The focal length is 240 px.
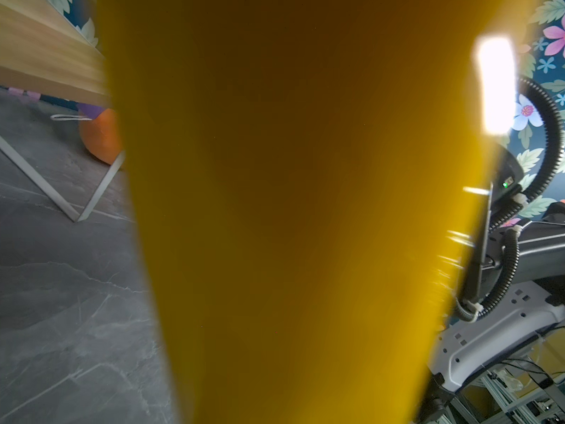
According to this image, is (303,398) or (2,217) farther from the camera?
(2,217)

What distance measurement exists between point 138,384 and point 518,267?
41.7 centimetres

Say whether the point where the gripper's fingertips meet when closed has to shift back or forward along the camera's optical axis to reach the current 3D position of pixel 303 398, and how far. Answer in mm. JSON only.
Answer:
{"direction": "back", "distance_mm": 31}

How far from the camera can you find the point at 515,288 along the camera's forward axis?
35.7 centimetres

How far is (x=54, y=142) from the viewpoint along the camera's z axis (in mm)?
343

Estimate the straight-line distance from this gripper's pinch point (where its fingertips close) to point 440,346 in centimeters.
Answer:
42.5

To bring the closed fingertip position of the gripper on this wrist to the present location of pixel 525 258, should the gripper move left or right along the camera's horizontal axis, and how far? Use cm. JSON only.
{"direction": "right", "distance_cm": 27.9}

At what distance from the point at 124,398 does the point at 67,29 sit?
32.2cm

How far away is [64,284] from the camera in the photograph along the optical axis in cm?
22.7

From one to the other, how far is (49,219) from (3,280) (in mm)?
82

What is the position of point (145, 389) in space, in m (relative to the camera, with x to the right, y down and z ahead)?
(-0.127, 0.154, 0.217)

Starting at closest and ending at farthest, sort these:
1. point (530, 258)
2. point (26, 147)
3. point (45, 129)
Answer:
point (530, 258) < point (26, 147) < point (45, 129)

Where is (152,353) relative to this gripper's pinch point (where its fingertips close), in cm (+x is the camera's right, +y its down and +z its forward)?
(-13.3, 8.6, 15.0)

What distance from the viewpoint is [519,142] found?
603 mm

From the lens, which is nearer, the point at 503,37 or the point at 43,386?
the point at 503,37

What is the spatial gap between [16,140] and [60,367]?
0.928 feet

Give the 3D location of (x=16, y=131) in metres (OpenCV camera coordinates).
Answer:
(-0.349, -0.099, 0.309)

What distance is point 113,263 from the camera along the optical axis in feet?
0.922

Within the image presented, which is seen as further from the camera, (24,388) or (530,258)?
(530,258)

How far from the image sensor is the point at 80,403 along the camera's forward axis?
0.180 metres

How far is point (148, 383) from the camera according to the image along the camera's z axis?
22.2 cm

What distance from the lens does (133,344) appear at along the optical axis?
0.236 meters

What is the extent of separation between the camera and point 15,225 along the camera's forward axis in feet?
0.762

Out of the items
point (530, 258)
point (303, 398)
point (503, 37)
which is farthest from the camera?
point (530, 258)

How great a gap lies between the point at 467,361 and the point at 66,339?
507mm

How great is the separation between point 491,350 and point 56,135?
2.363 feet

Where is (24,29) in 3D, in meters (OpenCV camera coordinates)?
(-0.186, -0.124, 0.170)
